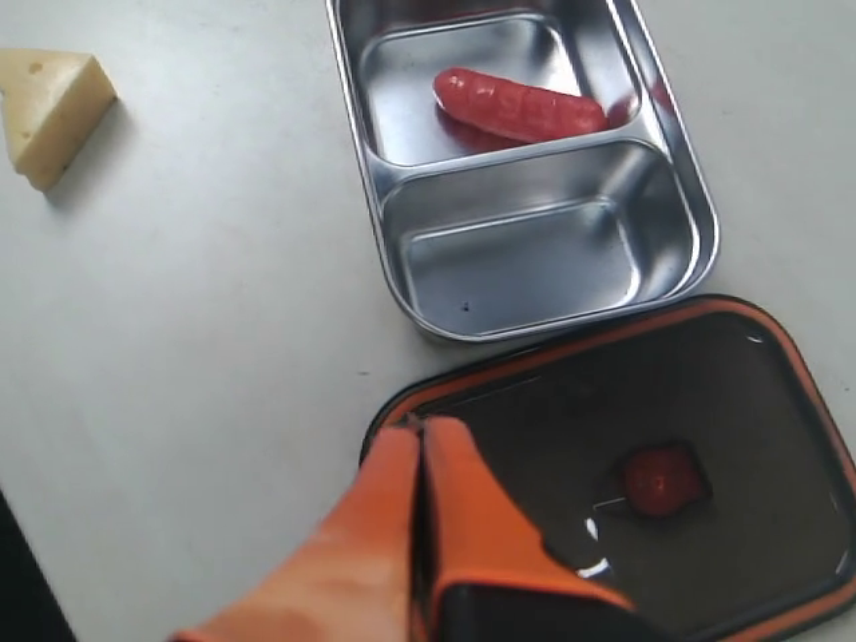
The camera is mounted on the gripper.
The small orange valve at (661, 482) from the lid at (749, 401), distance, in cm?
around 6.5 cm

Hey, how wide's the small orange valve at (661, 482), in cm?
around 3.9 cm

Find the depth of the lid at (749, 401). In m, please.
around 0.332 m

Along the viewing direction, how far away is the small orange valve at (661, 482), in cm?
around 31.1 cm

